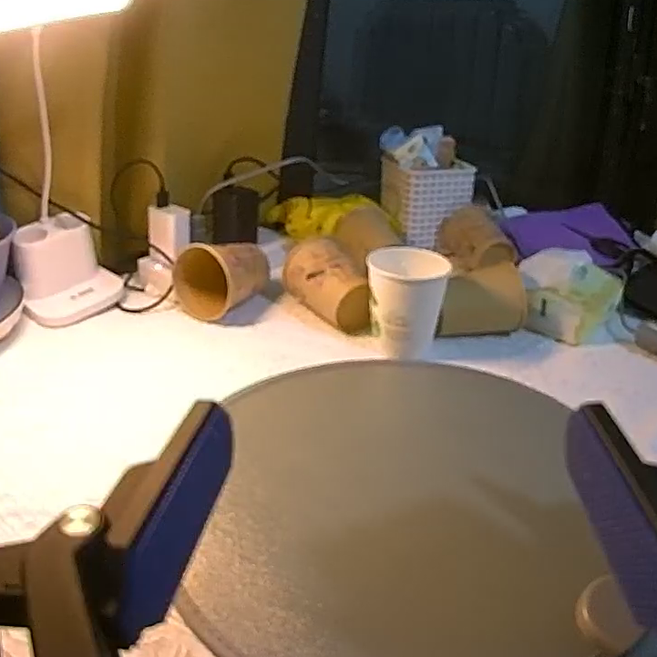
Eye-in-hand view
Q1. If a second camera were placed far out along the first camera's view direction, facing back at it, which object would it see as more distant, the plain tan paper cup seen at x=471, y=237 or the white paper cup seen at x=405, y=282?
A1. the white paper cup

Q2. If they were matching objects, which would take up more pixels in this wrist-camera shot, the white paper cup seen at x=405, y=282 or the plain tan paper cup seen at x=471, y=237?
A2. the white paper cup

